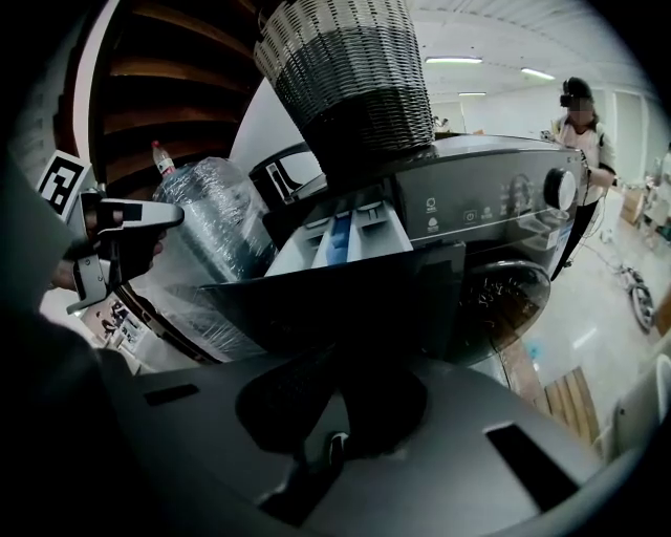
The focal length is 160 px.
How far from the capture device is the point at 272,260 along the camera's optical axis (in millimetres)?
632

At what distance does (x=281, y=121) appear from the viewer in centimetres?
111.2

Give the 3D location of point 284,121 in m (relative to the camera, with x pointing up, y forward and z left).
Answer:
(1.289, 1.113, 0.487)

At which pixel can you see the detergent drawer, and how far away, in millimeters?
(336, 238), 215 millimeters

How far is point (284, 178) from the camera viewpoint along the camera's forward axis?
977 millimetres

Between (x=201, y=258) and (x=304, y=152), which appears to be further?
(x=304, y=152)

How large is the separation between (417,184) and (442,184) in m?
0.03

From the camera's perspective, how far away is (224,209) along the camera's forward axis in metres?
0.44

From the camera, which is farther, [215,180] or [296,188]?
[296,188]

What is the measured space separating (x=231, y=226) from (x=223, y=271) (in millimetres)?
149

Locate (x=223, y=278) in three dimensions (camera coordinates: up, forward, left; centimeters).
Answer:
(-5.2, 45.2, 37.5)

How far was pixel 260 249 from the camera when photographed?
57.4cm

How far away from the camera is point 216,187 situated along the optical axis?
16.52 inches

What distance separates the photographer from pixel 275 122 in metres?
1.11

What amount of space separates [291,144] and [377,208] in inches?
61.10

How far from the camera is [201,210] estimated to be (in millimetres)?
369

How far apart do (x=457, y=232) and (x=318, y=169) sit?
40.40 inches

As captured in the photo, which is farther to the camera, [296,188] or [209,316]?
[296,188]
